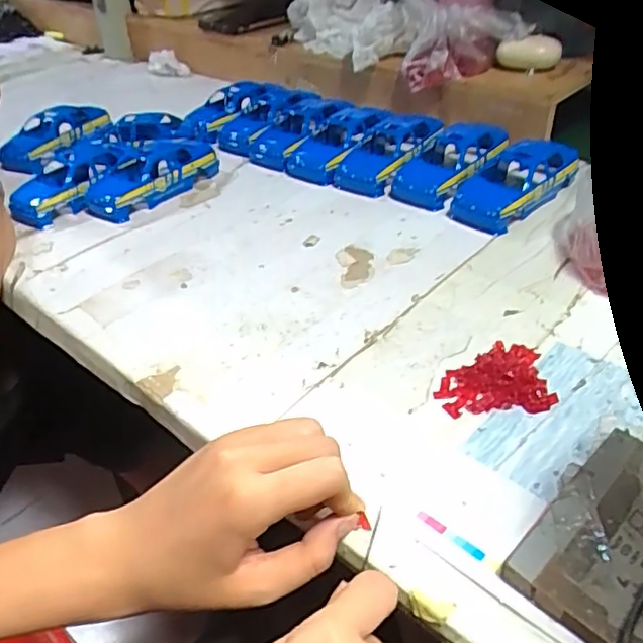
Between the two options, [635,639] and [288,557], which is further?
[288,557]

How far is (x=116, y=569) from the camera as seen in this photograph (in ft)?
0.835

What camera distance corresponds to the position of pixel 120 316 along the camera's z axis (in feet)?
1.365

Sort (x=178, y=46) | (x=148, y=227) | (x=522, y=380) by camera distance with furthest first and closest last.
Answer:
(x=178, y=46) > (x=148, y=227) > (x=522, y=380)

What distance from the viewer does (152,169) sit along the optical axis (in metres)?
0.545

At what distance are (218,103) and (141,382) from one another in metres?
0.417

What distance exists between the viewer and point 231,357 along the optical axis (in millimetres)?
368

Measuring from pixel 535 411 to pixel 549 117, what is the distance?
12.93 inches

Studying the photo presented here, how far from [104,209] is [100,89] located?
0.445 meters

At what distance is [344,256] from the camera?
44.5 cm

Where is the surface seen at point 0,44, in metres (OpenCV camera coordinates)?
(-0.586, -0.504, 1.091)

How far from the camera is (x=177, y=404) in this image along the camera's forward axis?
0.344m

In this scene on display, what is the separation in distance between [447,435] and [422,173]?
0.858ft

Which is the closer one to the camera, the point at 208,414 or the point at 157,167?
the point at 208,414

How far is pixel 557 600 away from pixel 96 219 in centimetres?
45.5

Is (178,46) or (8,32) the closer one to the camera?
(178,46)

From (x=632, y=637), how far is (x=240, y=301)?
0.290m

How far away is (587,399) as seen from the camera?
31.8 cm

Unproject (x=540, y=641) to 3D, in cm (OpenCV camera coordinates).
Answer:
(8.4, 12.2, 22.8)

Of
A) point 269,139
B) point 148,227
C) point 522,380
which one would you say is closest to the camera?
point 522,380

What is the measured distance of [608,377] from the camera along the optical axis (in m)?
0.329

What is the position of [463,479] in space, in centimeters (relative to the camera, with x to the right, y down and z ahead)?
(6.8, 7.6, 28.8)

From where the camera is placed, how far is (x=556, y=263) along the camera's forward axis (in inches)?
16.52
